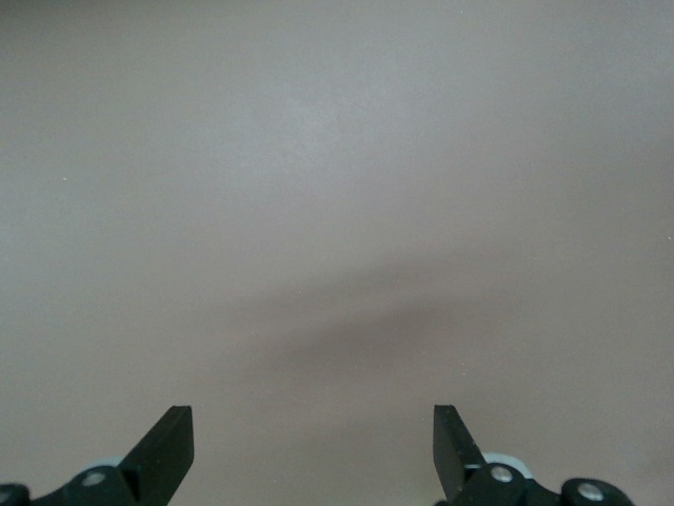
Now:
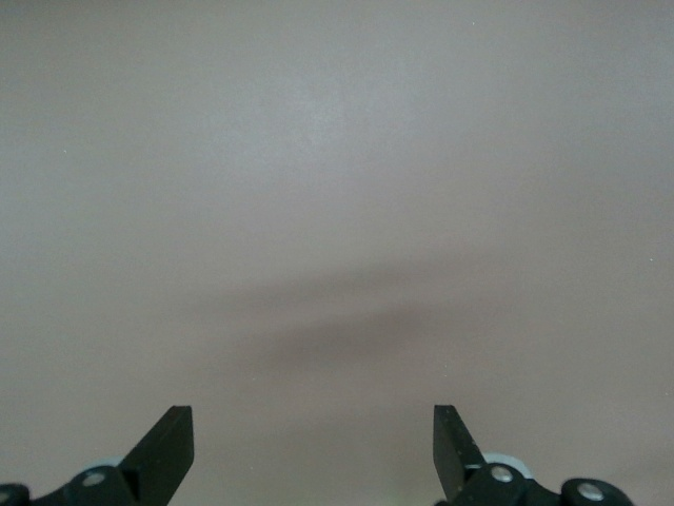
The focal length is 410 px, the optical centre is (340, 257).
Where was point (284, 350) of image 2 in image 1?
[297, 360]
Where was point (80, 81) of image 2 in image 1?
[73, 108]
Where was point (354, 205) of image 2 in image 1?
[355, 207]
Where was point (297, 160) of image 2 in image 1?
[294, 167]
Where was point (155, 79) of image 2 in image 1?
[146, 99]
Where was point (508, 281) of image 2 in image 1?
[520, 273]
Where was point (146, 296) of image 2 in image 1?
[155, 316]
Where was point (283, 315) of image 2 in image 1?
[293, 325]
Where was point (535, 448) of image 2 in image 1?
[563, 442]
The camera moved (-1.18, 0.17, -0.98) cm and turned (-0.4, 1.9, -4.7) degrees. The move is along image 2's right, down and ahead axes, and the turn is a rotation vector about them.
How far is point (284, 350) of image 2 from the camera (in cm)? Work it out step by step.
In image 1: (297, 360)
Lens distortion: small
With the camera's turn undone = (297, 360) rotated by (0.4, -1.9, 4.7) degrees = (275, 353)
Parallax in x = 275 - 284 = -9 px, too small to triangulate
Estimated depth: about 60.7 cm
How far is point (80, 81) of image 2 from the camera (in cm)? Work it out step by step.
In image 1: (73, 108)
Lens distortion: small
With the camera's turn undone = (73, 108) rotated by (0.4, -1.9, 4.7) degrees = (66, 79)
Parallax in x = 66 - 80 = -14 px
Pixels from centre = 66 - 340 = -274 px
Depth = (focal length * move right - pixels from centre * move ahead) / parallax = (410 * (-1.18) - (-274) * (-0.98)) / (-14) = (-483.8 - 268.52) / (-14) = -752.32 / (-14) = 53.7 cm
